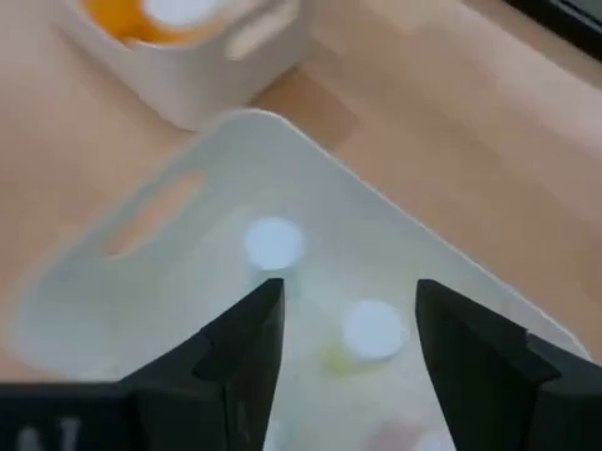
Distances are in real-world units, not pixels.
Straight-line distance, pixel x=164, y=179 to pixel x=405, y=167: 15.7 centimeters.
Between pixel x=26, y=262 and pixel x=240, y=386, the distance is 22.2 centimeters.
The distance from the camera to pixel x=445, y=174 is 27.4 centimeters.
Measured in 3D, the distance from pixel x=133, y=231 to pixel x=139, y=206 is 1.6 centimeters.
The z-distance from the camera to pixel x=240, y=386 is 6.4 centimeters.
